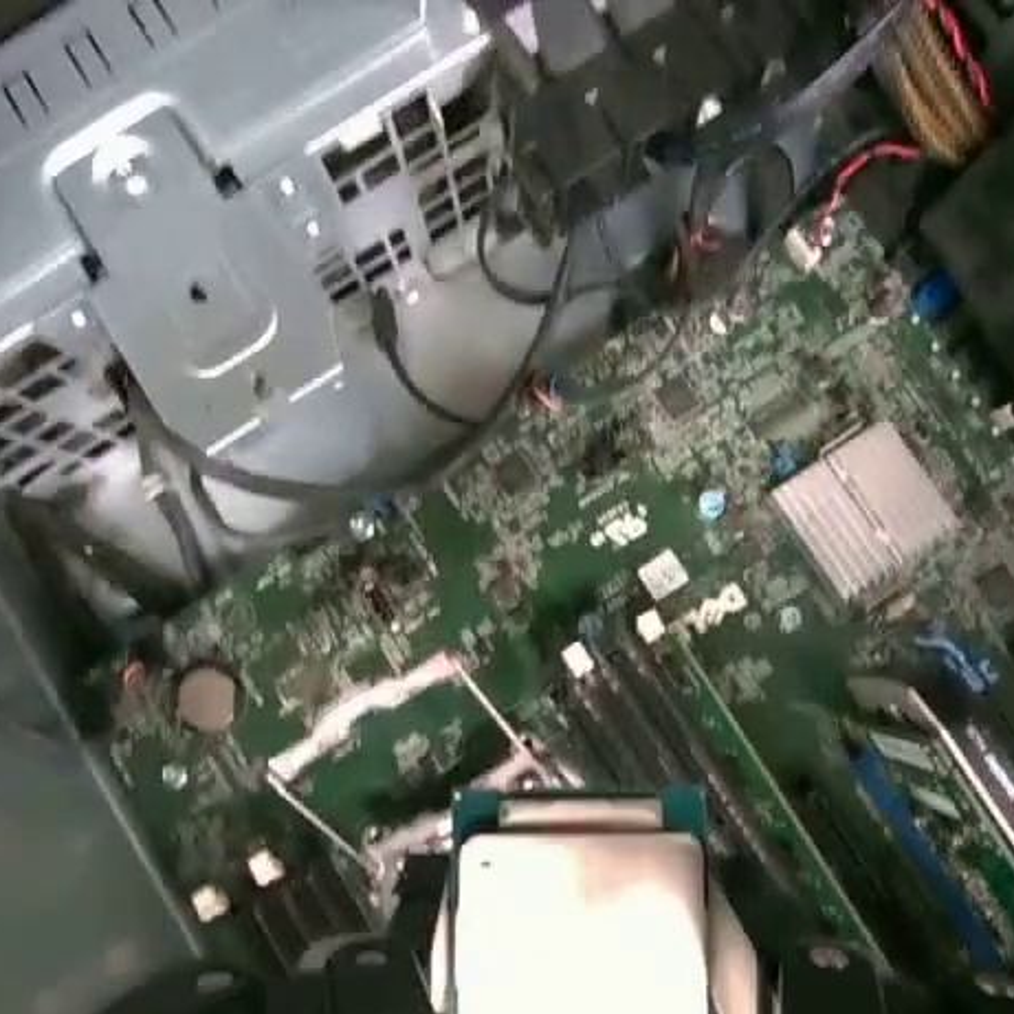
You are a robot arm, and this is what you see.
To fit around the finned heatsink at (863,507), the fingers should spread 4.4 cm.
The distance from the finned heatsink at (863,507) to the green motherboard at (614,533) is 7.8 cm.
